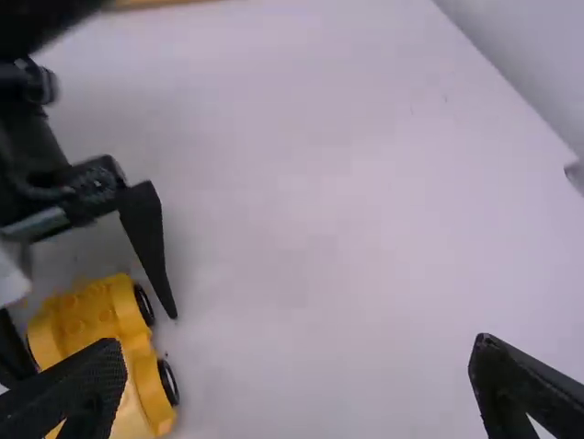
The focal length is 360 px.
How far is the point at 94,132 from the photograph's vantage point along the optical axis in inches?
11.40

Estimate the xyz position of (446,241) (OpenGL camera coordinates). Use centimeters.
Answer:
(12.1, -1.7, -28.2)

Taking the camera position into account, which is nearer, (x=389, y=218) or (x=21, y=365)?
(x=21, y=365)

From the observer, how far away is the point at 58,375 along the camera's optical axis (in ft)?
0.234

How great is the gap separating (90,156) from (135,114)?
5.3 centimetres

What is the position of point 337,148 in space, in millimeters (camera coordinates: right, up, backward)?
(40, 61, -312)

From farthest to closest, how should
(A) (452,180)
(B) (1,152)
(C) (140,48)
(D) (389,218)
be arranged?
(C) (140,48), (A) (452,180), (D) (389,218), (B) (1,152)

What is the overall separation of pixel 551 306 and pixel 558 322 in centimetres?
1.2

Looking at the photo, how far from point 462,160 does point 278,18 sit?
0.242m

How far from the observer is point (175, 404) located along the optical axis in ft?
0.657

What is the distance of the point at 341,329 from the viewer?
0.239 metres

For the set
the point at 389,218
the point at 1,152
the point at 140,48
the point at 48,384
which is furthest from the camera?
the point at 140,48

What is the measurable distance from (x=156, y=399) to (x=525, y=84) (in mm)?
458

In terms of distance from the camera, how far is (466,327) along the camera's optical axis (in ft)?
0.823

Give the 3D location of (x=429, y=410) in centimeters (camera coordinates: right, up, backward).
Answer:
(8.6, -12.0, -22.2)

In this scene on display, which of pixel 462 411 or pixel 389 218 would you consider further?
pixel 389 218

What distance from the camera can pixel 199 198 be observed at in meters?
0.273

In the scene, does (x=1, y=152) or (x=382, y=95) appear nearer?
(x=1, y=152)

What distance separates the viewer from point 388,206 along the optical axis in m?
0.291

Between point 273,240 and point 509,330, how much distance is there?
0.592ft

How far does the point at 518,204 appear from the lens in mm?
309

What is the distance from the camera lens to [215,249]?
25.5 centimetres

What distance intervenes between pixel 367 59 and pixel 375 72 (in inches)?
0.76
